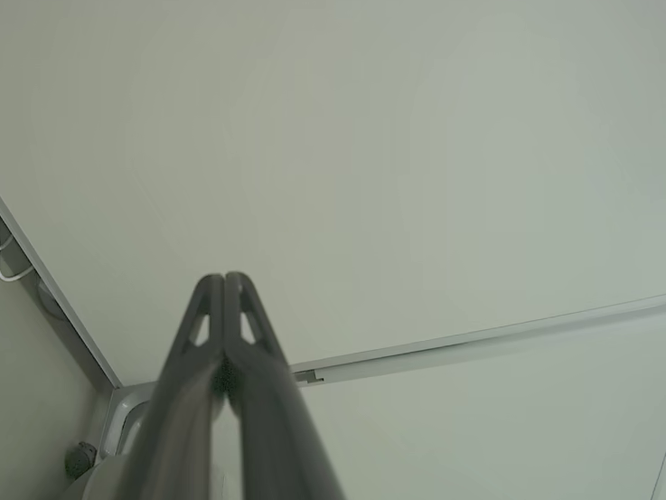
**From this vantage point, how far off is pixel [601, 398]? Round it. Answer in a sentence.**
Judging by eye, pixel [601, 398] is 106 cm from the camera.

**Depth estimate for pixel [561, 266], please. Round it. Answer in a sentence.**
From where the picture was taken, pixel [561, 266] is about 87 cm away.

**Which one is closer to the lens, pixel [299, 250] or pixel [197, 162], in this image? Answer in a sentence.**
When pixel [299, 250] and pixel [197, 162] are compared by distance to the camera, the closer is pixel [197, 162].

